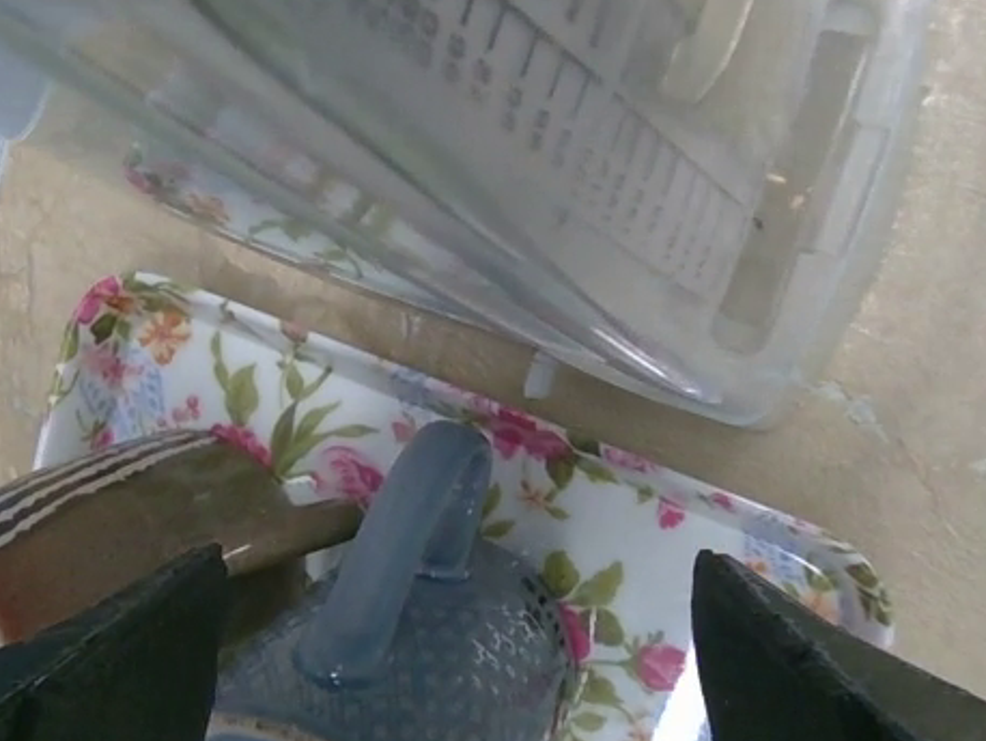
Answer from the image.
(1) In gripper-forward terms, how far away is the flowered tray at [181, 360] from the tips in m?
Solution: 0.095 metres
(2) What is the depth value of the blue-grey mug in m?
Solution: 0.160 metres
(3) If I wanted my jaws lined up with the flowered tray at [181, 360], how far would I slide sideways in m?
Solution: left: 0.078 metres
